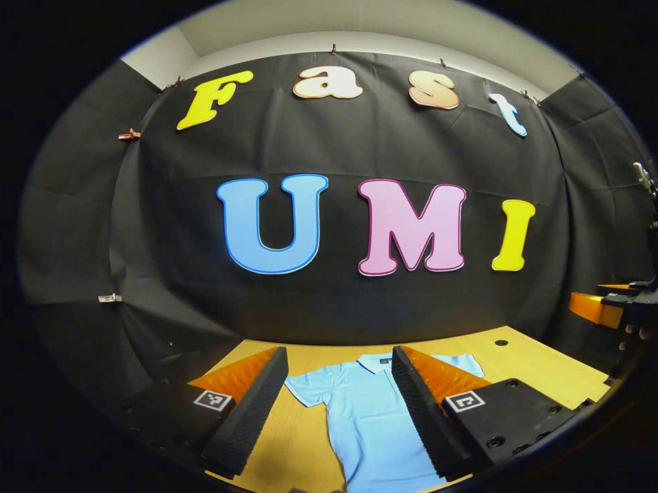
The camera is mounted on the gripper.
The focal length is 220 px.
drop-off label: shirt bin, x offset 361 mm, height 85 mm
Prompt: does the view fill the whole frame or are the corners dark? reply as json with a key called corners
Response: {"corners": "dark"}

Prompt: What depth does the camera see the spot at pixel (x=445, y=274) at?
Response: 0.622 metres

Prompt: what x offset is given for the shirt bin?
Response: 361 mm

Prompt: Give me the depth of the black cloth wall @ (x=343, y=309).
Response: 0.653 metres

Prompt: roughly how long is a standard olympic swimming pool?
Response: an olympic swimming pool is 50 metres long.

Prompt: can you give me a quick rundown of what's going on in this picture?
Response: a gripper with two black fingers is reaching over a table where a light blue collared shirt is laid out. behind it hangs a dark backdrop with big colourful letters spelling "fast umi". part of another orange and black device pokes in from the right.

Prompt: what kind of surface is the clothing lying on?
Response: it's lying on a light, wood-coloured tabletop.

